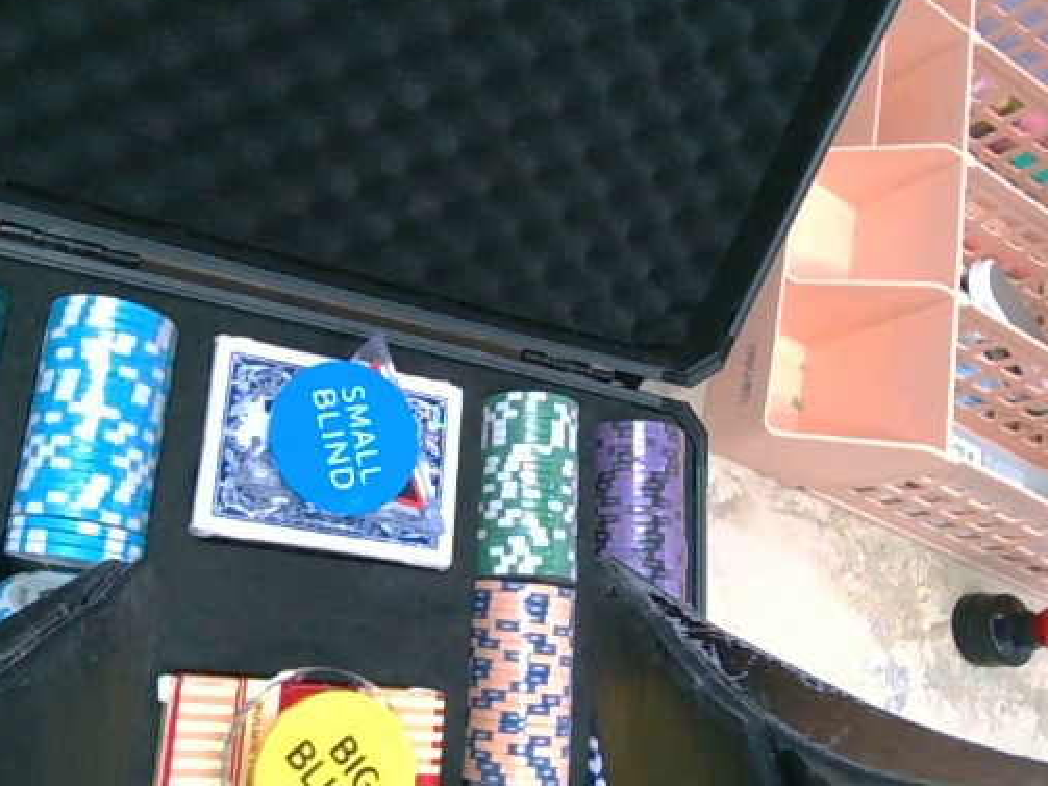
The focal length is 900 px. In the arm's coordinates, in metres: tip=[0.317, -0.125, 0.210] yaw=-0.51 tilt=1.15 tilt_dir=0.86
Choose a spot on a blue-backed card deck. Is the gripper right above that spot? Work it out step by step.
Blue-backed card deck: at (246, 507)
Going straight down, the gripper lands at: (186, 622)
Offset right in the image: about 0.014 m
Offset up in the image: about 0.036 m
Image right, in the arm's axes = (cos(yaw), sin(yaw)) = (cos(-0.51), sin(-0.51)) = (0.873, -0.488)
Image up, in the arm's axes = (-sin(yaw), cos(yaw)) = (0.488, 0.873)
Move = offset right * image right + offset up * image up = 0.014 * (0.873, -0.488) + 0.036 * (0.488, 0.873) = (0.030, 0.025) m
Goal = tip + move = (0.317, -0.125) + (0.030, 0.025) = (0.347, -0.100) m
Length of the move = sqrt(0.030^2 + 0.025^2) = 0.039 m
Lined up (within 0.02 m)? 0.039 >= 0.02, so no
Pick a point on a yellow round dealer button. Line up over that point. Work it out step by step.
Yellow round dealer button: at (334, 772)
Going straight down, the gripper lands at: (186, 622)
Offset right in the image: about 0.042 m
Offset up in the image: about -0.042 m
Image right, in the arm's axes = (cos(yaw), sin(yaw)) = (cos(-0.51), sin(-0.51)) = (0.873, -0.488)
Image up, in the arm's axes = (-sin(yaw), cos(yaw)) = (0.488, 0.873)
Move = offset right * image right + offset up * image up = 0.042 * (0.873, -0.488) + (-0.042) * (0.488, 0.873) = (0.016, -0.057) m
Goal = tip + move = (0.317, -0.125) + (0.016, -0.057) = (0.333, -0.182) m
Length of the move = sqrt(0.016^2 + (-0.057)^2) = 0.059 m
Lined up to begin with (within 0.02 m)? 0.059 >= 0.02, so no
